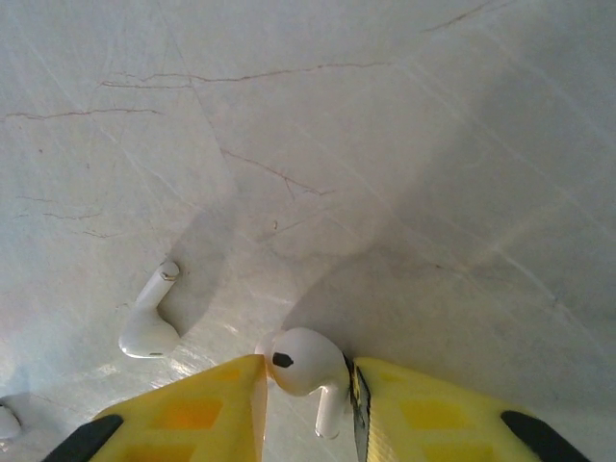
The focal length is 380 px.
The estimated depth of point (129, 80) from the camera is 3.7 in.
The depth at the tiny white plastic earbud at (303, 361) is 3.3 in.
Point (319, 68) and the tiny white plastic earbud at (303, 361) are 2.4 in apart.
